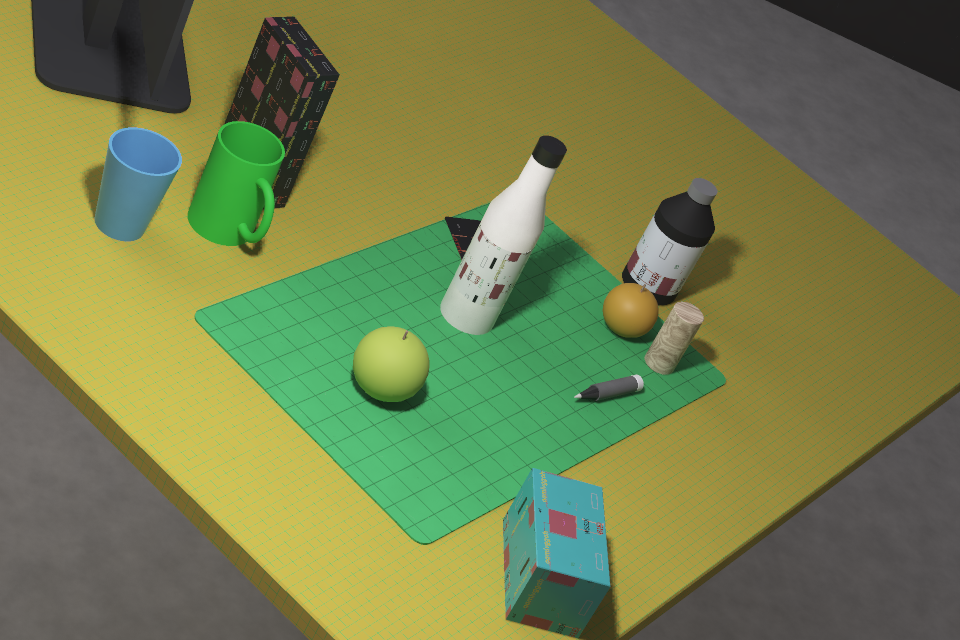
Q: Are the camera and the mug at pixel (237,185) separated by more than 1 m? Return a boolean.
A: True
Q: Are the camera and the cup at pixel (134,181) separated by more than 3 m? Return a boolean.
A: False
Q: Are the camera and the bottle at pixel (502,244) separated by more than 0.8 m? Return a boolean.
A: True
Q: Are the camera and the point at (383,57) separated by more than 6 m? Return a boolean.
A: False
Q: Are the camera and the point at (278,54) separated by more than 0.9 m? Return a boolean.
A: True
